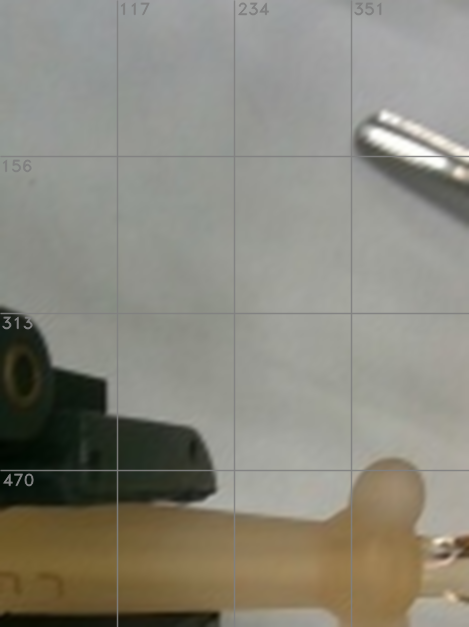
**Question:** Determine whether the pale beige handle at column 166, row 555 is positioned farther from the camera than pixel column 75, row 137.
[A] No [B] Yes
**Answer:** A

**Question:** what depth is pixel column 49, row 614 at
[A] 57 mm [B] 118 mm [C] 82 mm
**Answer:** C

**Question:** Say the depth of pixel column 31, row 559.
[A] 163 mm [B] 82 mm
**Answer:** B

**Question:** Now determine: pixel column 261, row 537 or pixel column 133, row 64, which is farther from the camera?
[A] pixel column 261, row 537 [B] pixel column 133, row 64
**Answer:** B

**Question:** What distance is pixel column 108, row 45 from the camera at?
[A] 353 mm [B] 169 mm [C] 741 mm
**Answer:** B

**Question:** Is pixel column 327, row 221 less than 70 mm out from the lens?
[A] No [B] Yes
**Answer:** A

